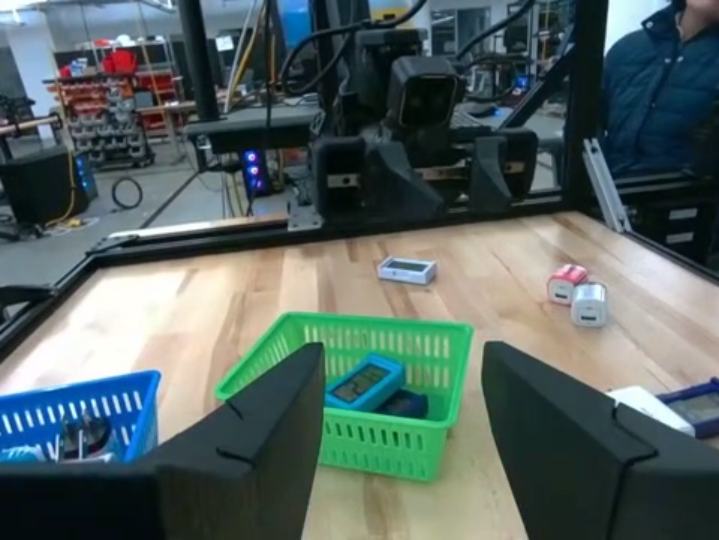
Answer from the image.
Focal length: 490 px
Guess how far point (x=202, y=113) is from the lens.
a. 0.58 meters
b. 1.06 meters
b. 1.06 meters
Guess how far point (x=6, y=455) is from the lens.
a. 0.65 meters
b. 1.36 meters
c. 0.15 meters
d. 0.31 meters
d. 0.31 meters
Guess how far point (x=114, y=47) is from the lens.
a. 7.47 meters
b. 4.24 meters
b. 4.24 meters
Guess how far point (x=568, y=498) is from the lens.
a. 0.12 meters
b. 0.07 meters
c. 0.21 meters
b. 0.07 meters
